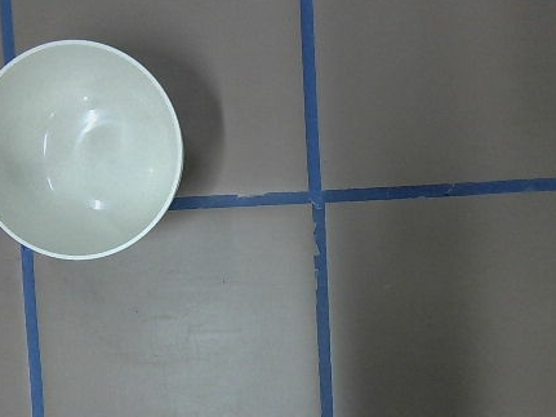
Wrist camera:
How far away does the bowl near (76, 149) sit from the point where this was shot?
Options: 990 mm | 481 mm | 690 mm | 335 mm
481 mm
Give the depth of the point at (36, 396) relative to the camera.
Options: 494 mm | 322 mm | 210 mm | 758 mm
494 mm
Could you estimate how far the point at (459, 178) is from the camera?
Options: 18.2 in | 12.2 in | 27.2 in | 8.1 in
18.2 in
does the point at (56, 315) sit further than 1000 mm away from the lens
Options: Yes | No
No
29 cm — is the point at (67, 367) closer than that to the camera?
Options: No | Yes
No
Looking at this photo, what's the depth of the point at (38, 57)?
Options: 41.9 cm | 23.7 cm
41.9 cm
